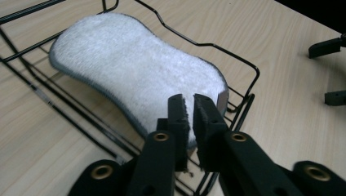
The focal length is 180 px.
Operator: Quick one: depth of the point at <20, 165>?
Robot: 0.14 m.
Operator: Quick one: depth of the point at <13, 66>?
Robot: 0.19 m.
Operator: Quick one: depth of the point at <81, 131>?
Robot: 0.17 m.
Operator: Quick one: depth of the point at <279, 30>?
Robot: 0.33 m.
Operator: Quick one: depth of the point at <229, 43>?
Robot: 0.28 m.
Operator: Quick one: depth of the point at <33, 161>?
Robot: 0.15 m.
